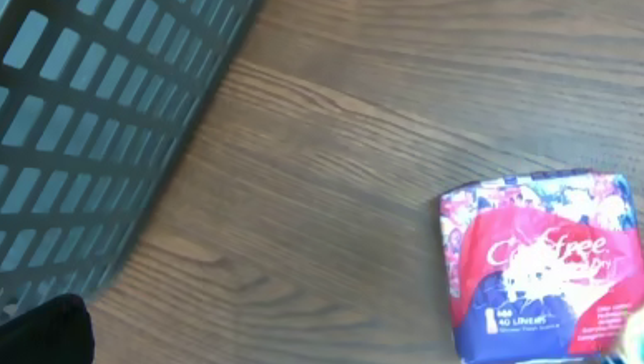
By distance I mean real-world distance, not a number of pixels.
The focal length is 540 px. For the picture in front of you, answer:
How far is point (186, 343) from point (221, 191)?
12.7 centimetres

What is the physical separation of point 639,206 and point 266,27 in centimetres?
33.8

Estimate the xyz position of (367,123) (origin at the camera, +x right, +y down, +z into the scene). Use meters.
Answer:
(0.038, -0.049, 0.445)

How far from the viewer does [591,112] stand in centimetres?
40.5

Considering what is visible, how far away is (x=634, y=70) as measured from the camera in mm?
399

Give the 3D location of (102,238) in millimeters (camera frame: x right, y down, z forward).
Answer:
(-157, 39, 404)

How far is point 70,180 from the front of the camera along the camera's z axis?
32.8cm

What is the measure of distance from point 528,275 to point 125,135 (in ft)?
0.907

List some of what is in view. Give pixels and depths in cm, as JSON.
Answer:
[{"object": "red packet", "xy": [545, 263], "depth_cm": 34.9}]

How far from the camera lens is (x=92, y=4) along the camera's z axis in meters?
0.267

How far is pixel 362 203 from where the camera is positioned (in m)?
0.441

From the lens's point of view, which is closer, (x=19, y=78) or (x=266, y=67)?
(x=19, y=78)

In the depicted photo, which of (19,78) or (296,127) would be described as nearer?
(19,78)

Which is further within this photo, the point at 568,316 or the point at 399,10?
the point at 399,10

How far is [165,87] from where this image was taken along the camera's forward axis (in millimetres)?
369

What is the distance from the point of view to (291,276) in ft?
1.478

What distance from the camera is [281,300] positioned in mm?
451

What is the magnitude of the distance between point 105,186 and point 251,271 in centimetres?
14.3
